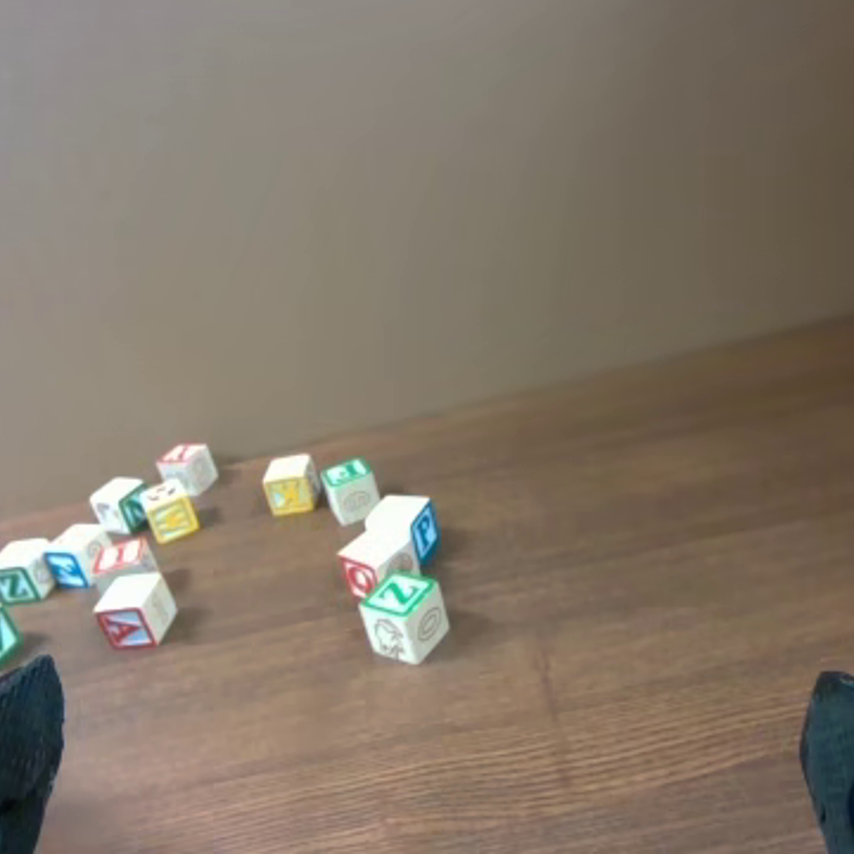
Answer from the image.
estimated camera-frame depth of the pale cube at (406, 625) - 371 mm
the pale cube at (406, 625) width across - 47 mm
